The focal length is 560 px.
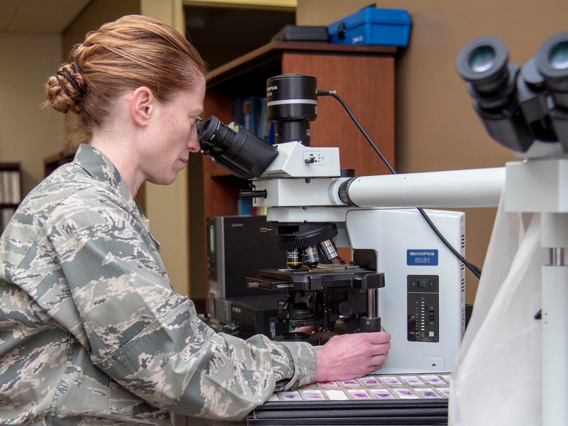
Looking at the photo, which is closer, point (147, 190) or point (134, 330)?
point (134, 330)

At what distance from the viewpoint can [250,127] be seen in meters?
2.33

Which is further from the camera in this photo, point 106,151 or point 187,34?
point 187,34

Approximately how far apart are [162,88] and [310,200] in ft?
1.17

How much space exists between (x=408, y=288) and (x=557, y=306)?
550 millimetres

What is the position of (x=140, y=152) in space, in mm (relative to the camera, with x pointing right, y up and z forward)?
(-262, 110, 1027)

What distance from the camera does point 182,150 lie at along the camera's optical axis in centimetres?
109

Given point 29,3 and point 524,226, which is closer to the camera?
point 524,226

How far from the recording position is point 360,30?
180 cm

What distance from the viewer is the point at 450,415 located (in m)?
0.71

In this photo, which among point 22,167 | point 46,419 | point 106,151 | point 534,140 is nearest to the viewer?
point 534,140

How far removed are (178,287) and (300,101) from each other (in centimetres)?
239

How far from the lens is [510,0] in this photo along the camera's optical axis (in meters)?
1.44

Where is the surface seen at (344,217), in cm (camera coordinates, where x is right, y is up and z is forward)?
(12, -1, 117)

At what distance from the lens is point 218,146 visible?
3.58 feet

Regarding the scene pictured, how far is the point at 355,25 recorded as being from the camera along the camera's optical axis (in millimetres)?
1811

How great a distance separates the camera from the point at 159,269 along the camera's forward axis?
0.89 m

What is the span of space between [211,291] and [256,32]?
332 centimetres

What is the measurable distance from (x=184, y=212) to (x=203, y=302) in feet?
3.88

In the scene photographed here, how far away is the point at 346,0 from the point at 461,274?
59.7 inches

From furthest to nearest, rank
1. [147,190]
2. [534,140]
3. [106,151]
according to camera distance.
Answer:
[147,190] → [106,151] → [534,140]

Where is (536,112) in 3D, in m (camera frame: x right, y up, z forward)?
(0.21, 0.08, 0.48)

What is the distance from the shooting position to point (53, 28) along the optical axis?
508 centimetres
